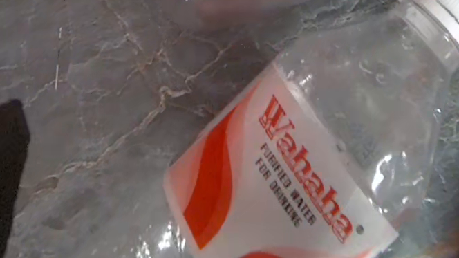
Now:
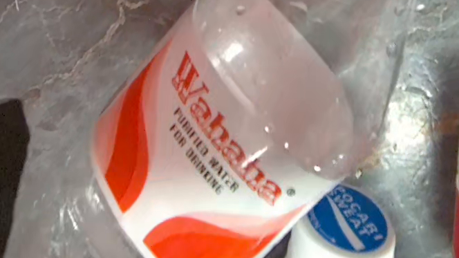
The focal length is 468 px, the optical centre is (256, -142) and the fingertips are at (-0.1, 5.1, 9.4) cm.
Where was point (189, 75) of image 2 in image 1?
[276, 114]
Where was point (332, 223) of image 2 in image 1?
out of view
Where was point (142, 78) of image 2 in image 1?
[223, 123]
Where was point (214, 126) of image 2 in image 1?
[298, 159]
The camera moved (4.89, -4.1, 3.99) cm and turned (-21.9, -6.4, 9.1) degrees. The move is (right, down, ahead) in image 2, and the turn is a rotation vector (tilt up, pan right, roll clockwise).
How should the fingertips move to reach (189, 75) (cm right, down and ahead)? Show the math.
Same point in image 1: (276, 114)
Lens distortion: small
Without the rotation = (276, 114) rotated by (21.9, 6.4, -9.1) degrees = (347, -93)
Shift in y = -93 − 75 = -168 px
Pixels from centre = -93 − (-142) = 49 px
Depth = (focal length × move down − pixels from centre × move ahead) ÷ shift = (468 × (-4.1) − 49 × 3.99) ÷ (-168) = (-1918.8 − 195.51) ÷ (-168) = -2114.31 ÷ (-168) = 12.6 cm
Right of the camera ≈ -1.8 cm
Down from the camera ≈ 5.5 cm
Offset = (right, down, depth) − fingertips = (-1.8, 5.5, 12.6) − (-0.1, 5.1, 9.4) = (-1.7, 0.4, 3.2) cm
Would closing now pinch that exact spot? no
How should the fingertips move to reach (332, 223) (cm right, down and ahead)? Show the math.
Same point in image 1: out of view, so can't triangulate
Depth by eye ≈ 14.0 cm
Right of the camera ≈ 2.3 cm
Down from the camera ≈ 10.2 cm
Offset = (right, down, depth) − fingertips = (2.3, 10.2, 14.0) − (-0.1, 5.1, 9.4) = (2.4, 5.1, 4.6) cm
Would closing now pinch that exact spot? no
